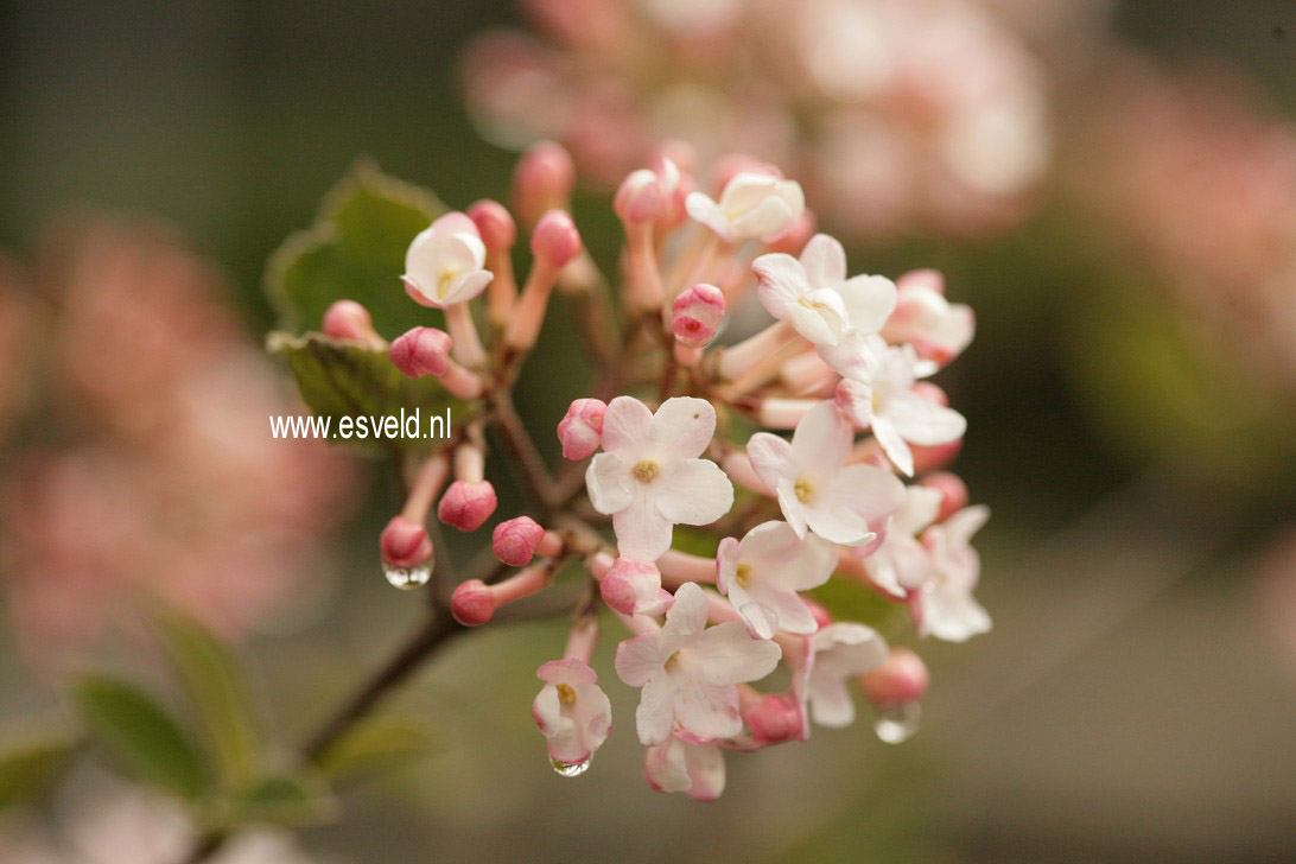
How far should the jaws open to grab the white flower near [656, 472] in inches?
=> approximately 0.5 inches
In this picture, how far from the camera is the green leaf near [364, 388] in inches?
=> approximately 5.2 inches
